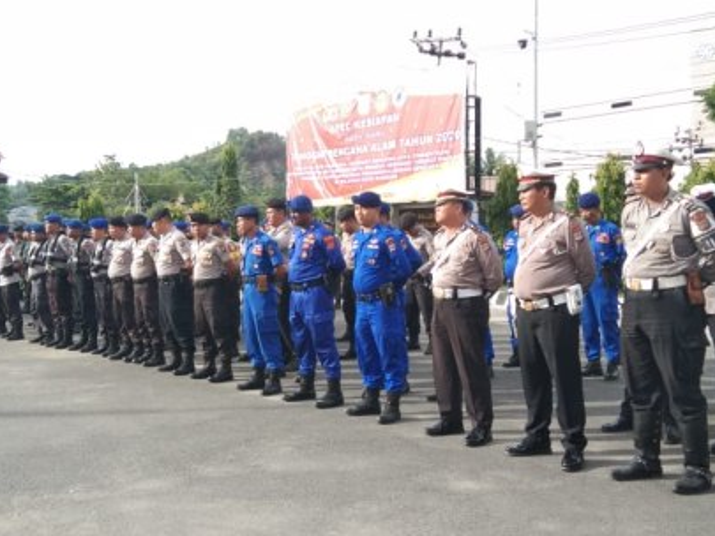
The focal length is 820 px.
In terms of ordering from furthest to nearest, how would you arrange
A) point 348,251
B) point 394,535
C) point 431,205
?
point 431,205 > point 348,251 > point 394,535

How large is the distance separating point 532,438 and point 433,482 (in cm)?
89

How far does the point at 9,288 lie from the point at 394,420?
8.16 meters

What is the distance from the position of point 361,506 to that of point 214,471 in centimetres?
120

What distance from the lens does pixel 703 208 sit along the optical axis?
176 inches

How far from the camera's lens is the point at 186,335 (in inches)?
350

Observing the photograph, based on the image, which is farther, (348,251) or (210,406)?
(348,251)

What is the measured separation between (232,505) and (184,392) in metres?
3.60

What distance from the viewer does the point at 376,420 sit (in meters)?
6.57

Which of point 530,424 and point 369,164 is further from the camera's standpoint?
point 369,164

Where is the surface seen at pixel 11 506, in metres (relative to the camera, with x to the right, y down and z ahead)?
(-1.92, 1.33, 4.57)

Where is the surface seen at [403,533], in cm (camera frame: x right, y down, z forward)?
(22, 128, 394)

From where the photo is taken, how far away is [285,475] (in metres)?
5.02

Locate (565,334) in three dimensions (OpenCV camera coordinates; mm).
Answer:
(1278, 406, 5024)

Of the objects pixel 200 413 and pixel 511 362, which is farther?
pixel 511 362

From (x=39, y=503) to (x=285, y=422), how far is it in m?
2.26

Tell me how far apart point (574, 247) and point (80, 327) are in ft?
29.7

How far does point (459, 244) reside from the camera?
18.9 ft

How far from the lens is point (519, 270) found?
17.1 feet

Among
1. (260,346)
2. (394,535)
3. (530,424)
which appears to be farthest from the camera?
(260,346)

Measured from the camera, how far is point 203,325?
28.2 feet

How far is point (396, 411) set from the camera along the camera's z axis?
21.4ft

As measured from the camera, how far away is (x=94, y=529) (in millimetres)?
4148
